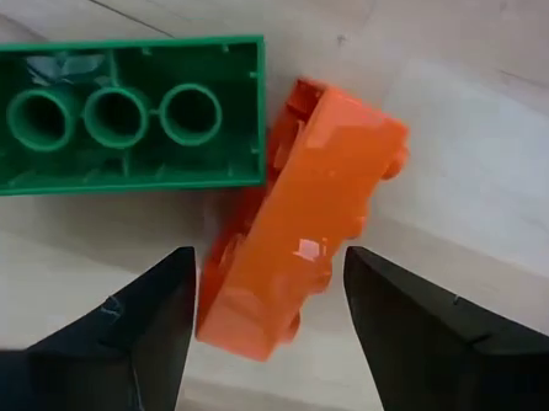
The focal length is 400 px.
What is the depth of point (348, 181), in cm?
8.8
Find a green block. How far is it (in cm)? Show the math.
Pixel: (108, 115)
Edges: (103, 41), (108, 191)
Apparent span = √((108 − 103)² + (191 − 41)²) = 150 px
Physical span ≈ 3.3 cm
Distance from the camera = focal length × physical span / apparent span = 400 × 3.3 / 150 = 8.8 cm
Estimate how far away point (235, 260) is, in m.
0.094
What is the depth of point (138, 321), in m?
0.066
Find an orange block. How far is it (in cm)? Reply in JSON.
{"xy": [337, 150], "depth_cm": 8.5}
